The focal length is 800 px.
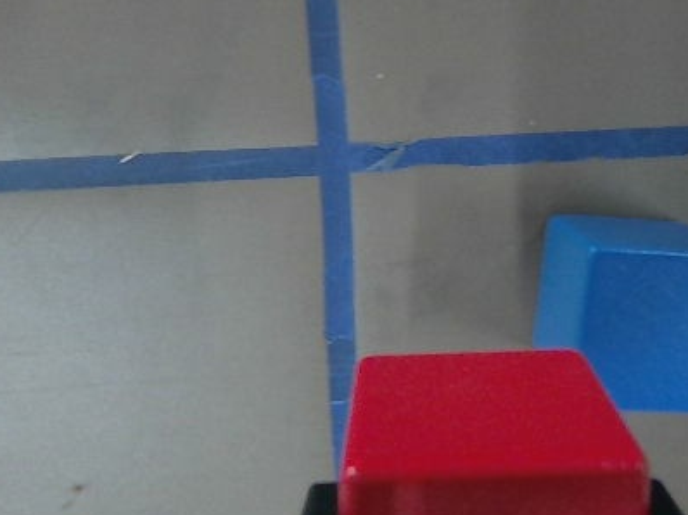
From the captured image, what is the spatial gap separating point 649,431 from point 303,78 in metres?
0.17

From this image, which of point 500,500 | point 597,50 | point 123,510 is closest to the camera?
point 500,500

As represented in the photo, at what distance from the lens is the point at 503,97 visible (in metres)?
0.26

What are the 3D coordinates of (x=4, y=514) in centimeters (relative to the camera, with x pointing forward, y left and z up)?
(29.3, 11.6, -8.9)

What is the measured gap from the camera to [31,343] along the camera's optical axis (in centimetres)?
27.8

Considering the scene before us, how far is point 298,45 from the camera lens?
0.25m

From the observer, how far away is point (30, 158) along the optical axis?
26.3 centimetres

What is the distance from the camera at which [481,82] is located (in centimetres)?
25.4

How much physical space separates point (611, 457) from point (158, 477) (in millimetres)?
201

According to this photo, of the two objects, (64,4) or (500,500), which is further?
(64,4)

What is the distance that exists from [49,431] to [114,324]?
0.04 m

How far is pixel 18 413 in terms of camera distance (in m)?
0.28

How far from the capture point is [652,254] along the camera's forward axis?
0.22 m

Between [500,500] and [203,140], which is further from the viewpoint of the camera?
[203,140]

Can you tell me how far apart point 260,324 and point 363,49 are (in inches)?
3.83

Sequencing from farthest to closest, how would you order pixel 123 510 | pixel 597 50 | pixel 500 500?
pixel 123 510 → pixel 597 50 → pixel 500 500

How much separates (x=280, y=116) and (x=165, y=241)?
0.06m

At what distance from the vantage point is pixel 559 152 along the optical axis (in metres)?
0.26

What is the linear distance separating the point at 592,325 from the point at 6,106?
0.19 meters

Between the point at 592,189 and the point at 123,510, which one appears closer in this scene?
the point at 592,189

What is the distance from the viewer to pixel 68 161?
0.26m

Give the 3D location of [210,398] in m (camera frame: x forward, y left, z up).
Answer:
(0.282, 0.045, -0.048)

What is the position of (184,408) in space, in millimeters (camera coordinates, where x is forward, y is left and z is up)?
(283, 54, -52)
